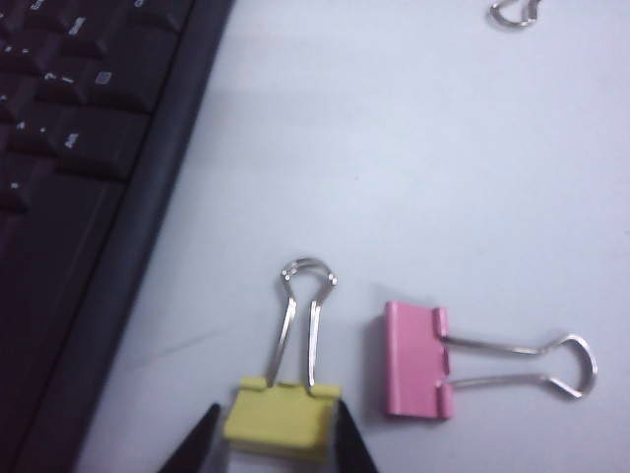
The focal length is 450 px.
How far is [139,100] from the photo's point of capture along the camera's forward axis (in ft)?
0.427

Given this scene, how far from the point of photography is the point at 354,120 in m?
0.140

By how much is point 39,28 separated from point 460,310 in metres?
0.155

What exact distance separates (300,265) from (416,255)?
32 millimetres

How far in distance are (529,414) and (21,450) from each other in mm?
113

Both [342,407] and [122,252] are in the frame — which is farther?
[122,252]

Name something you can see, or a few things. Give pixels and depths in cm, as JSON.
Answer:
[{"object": "keyboard", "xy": [69, 148], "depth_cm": 12.3}]

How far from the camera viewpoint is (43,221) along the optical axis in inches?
4.51

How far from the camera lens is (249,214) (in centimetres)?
13.2

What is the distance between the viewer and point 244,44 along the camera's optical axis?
0.528 ft

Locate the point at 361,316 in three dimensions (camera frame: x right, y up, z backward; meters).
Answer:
(0.010, -0.020, -0.115)

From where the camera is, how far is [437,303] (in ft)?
0.371

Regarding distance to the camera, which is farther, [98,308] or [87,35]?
[87,35]

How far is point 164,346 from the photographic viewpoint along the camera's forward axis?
0.394 ft

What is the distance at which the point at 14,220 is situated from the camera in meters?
0.115

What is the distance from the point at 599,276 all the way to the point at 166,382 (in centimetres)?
11.2

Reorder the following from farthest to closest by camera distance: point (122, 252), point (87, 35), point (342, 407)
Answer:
point (87, 35)
point (122, 252)
point (342, 407)

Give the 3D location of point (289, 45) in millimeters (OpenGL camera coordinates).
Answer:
(-12, 67, -157)
